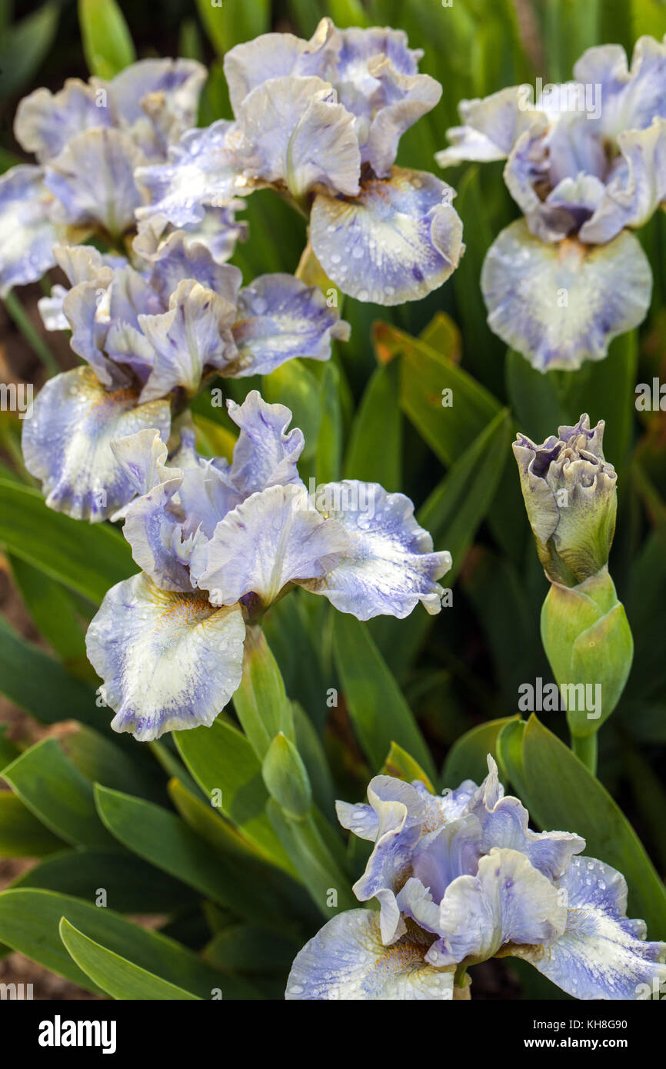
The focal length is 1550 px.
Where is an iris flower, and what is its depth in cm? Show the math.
Position in the image: (241, 564)
Endpoints: (90, 657), (375, 483)
Apparent size = √((375 − 90)² + (657 − 483)²) = 334 px
Actual size ≈ 7.0 cm
Depth = focal length × actual size / apparent size = 1550 × 7.0 / 334 = 32.5 cm
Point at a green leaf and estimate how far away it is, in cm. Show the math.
Position in the image: (189, 855)
Endpoints: (95, 791), (288, 915)
Apparent size = √((288 − 95)² + (915 − 791)²) = 229 px
Actual size ≈ 6.1 cm
Depth = focal length × actual size / apparent size = 1550 × 6.1 / 229 = 41.3 cm
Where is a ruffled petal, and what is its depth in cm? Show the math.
Position in the image: (562, 294)
Endpoints: (483, 294), (648, 296)
Apparent size = √((648 − 483)² + (296 − 294)²) = 165 px
Actual size ≈ 4.2 cm
Depth = focal length × actual size / apparent size = 1550 × 4.2 / 165 = 39.5 cm
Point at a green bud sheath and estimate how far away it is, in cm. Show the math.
Position in the image: (588, 648)
Endpoints: (584, 581), (592, 734)
Apparent size = √((592 − 584)² + (734 − 581)²) = 153 px
Actual size ≈ 3.3 cm
Depth = focal length × actual size / apparent size = 1550 × 3.3 / 153 = 33.4 cm
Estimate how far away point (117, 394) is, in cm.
37.5
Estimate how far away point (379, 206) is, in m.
0.370
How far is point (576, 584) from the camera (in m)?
0.338
